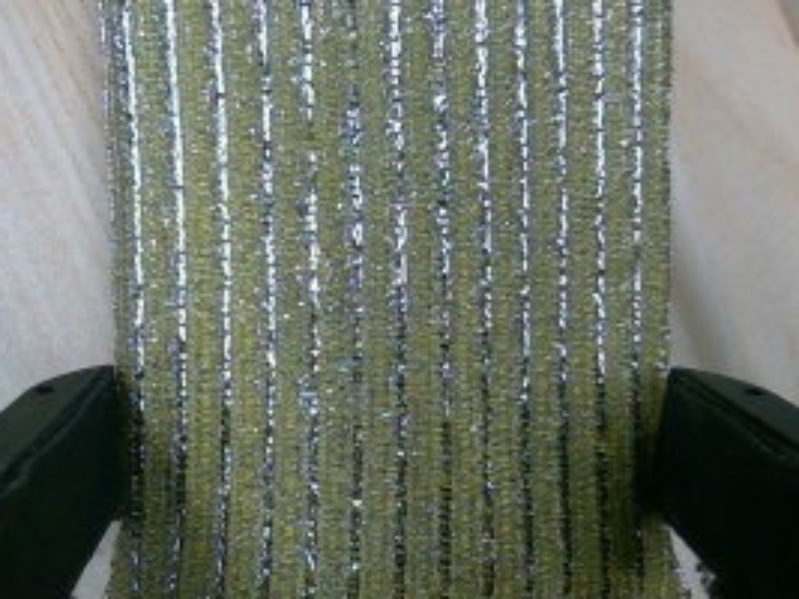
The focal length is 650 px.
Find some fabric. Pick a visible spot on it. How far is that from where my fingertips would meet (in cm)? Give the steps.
Where the fingertips would meet: pixel (382, 396), depth ~ 11.2 cm
Fabric: pixel (390, 157), depth ~ 8.4 cm
Forward = object depth - fingertip depth = 8.4 - 11.2 = -2.8 cm
Right of the fingertips ~ -0.1 cm
Down from the fingertips ~ -3.2 cm
Straight-line distance = sqrt(forward**2 + right**2 + down**2) = sqrt((-2.8)**2 + (-0.1)**2 + (-3.2)**2) = 4.3 cm
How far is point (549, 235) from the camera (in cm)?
8.5
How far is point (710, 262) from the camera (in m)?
0.12
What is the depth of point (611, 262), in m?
0.09
